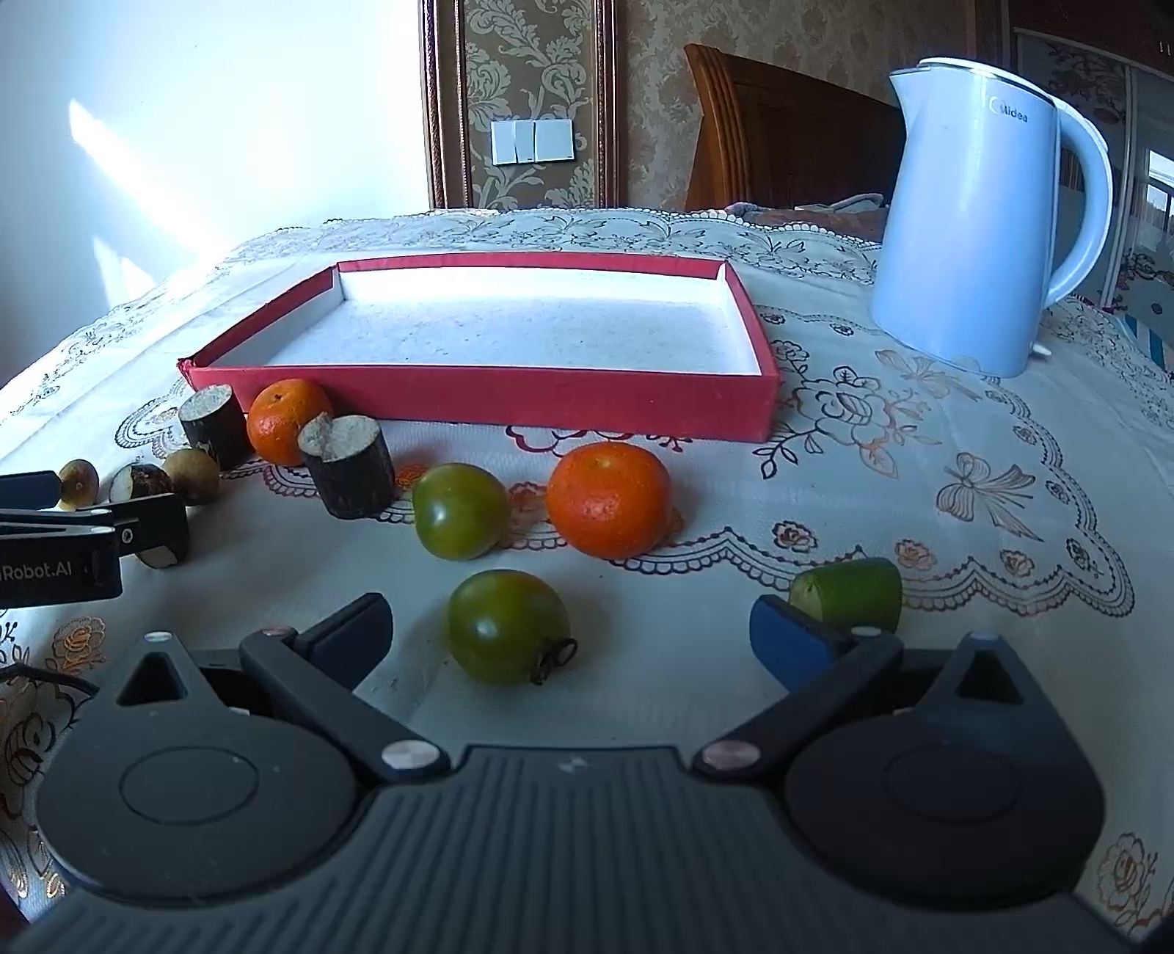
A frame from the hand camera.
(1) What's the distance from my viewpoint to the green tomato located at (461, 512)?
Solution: 17.5cm.
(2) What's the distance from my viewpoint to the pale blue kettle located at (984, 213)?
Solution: 26.8cm.
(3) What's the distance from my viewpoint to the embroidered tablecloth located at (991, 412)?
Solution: 26.5cm.
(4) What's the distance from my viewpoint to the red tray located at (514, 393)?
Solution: 24.1cm.
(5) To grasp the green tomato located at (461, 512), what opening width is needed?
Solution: 3.3cm.
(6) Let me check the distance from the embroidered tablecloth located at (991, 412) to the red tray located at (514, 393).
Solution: 28.7cm.
